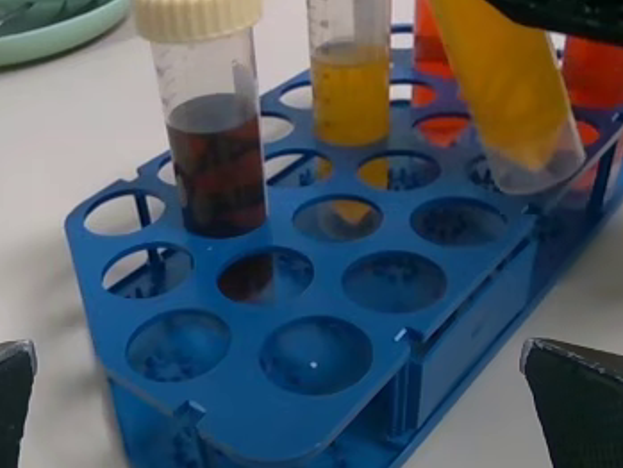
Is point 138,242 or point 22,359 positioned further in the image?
point 138,242

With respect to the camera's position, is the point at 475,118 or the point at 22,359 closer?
the point at 22,359

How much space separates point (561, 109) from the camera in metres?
0.23

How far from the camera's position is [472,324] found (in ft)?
0.71

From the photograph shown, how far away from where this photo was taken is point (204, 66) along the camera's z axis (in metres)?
0.20

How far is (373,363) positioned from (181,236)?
8.4 centimetres

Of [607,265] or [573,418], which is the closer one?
[573,418]

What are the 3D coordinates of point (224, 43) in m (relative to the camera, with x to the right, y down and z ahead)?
(-0.024, -0.052, 0.199)

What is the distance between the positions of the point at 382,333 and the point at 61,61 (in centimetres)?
40.6

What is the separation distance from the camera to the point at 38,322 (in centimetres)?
25.8

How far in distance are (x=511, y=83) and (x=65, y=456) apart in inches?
6.96

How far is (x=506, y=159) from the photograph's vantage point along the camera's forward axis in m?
0.24

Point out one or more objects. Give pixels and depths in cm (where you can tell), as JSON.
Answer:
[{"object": "dark maroon tube", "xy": [215, 102], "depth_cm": 20.9}, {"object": "blue rack", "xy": [356, 354]}]

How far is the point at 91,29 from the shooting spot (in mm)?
512

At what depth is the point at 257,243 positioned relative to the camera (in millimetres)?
226

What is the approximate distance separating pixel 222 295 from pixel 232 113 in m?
0.05

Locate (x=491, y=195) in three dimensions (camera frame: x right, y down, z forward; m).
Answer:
(0.058, -0.012, 0.242)

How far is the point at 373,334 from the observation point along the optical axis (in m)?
0.18
